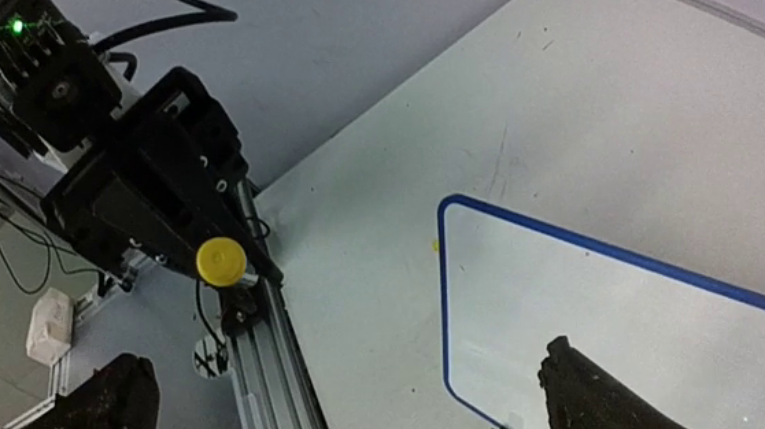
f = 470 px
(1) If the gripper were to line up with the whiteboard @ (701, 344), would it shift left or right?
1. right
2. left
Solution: 1
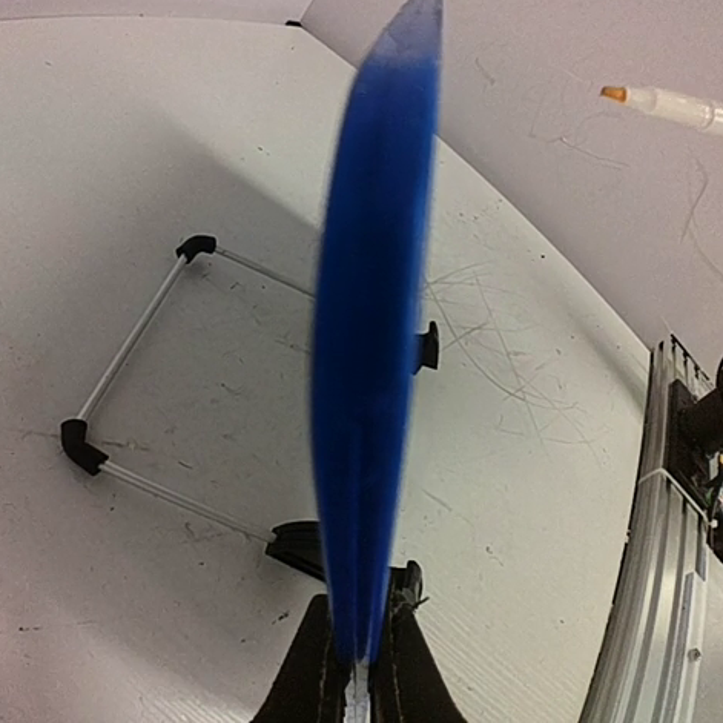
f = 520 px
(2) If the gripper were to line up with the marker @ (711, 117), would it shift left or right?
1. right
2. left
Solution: 1
